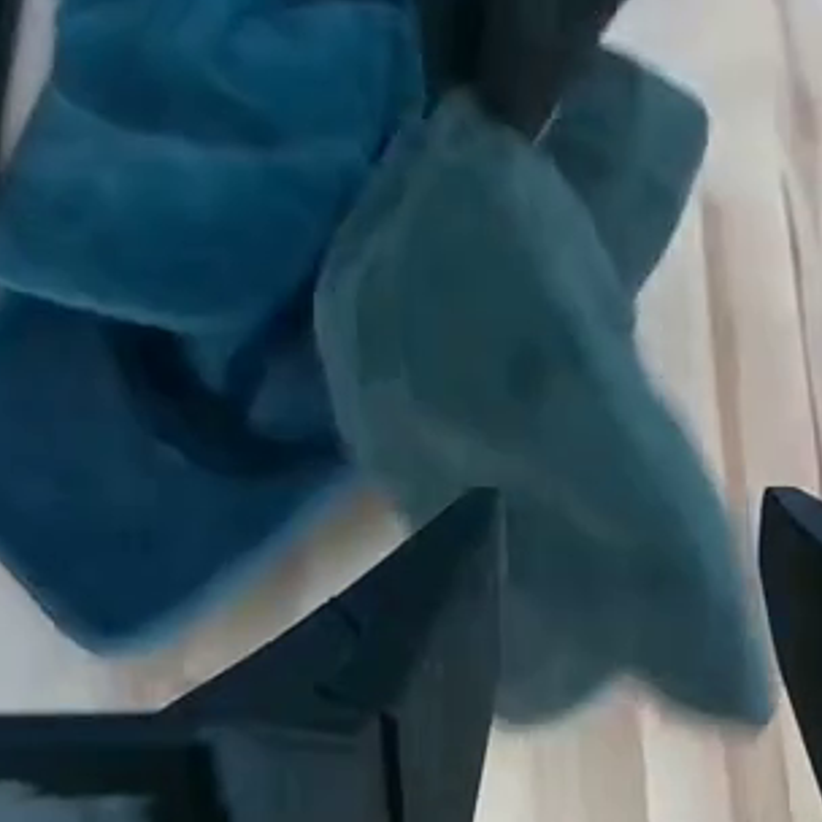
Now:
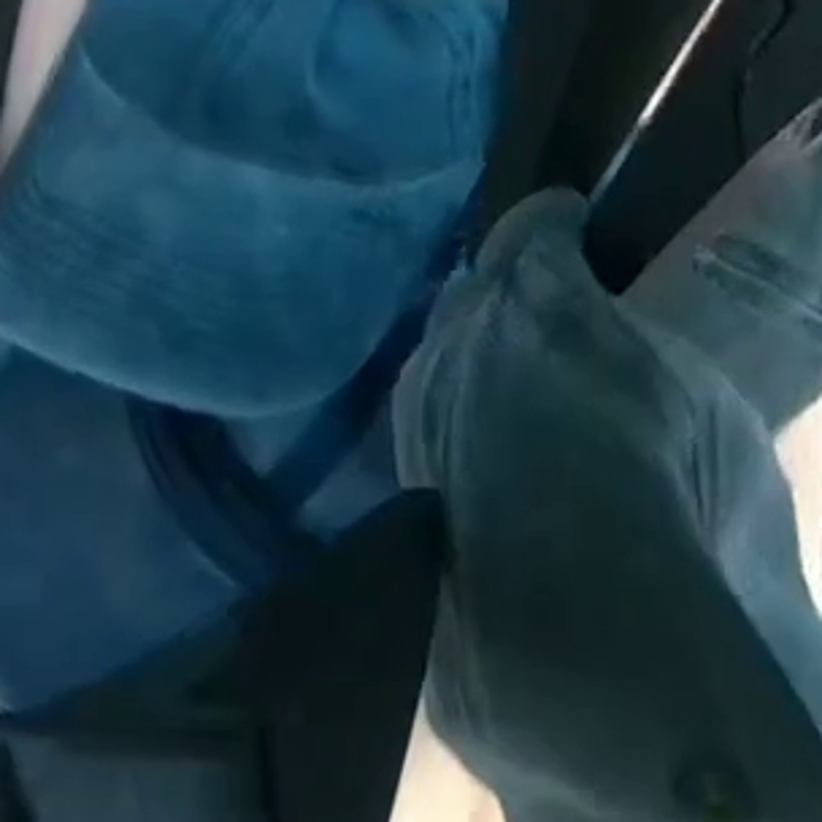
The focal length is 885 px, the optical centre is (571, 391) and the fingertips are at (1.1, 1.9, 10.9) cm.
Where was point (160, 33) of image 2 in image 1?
[102, 53]
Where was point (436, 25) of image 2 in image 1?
[319, 27]
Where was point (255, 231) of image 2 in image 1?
[191, 190]
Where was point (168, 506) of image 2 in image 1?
[143, 423]
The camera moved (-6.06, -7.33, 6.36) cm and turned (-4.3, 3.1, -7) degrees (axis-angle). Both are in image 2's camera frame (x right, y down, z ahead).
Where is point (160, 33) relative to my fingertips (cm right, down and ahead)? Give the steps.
Match in image 1: (102, 53)
Lens distortion: small
With the camera's turn undone = (102, 53) rotated by (4.3, -3.1, 7) degrees = (73, -99)
Shift in y = -99 - 33 = -132 px
Pixels from centre = -99 - 391 = -490 px
Depth = (focal length · move down - pixels from centre · move ahead) / shift = (885 · (-7.33) - (-490) · 6.36) / (-132) = (-6487.05 - (-3116.4)) / (-132) = -3370.65 / (-132) = 25.5 cm
Right of the camera ≈ -12.0 cm
Down from the camera ≈ -10.4 cm
From the fingertips = (right, down, depth) - fingertips = (-12.0, -10.4, 25.5) - (1.1, 1.9, 10.9) = (-13.1, -12.3, 14.6) cm
Between the fingers? no
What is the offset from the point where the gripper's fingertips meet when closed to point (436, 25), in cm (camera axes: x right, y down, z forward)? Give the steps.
Match in image 1: (319, 27)
Lens distortion: small
With the camera's turn undone = (319, 27) rotated by (4.3, -3.1, 7) degrees = (309, -93)
Shift in x = 309 - 436 = -127 px
Pixels from centre = 309 - 571 = -262 px
Depth = (focal length · move right - pixels from centre · move ahead) / shift = (885 · (-6.06) - (-262) · 6.36) / (-127) = (-5363.1 - (-1666.32)) / (-127) = -3696.78 / (-127) = 29.1 cm
Right of the camera = (x - centre x) · depth / focal length = (436 - 571) · 29.1 / 885 = -4.4 cm
Down from the camera = (y - centre y) · depth / focal length = (25 - 391) · 29.1 / 885 = -12.0 cm
From the fingertips = (right, down, depth) - fingertips = (-4.4, -12.0, 29.1) - (1.1, 1.9, 10.9) = (-5.5, -13.9, 18.2) cm
Between the fingers? no
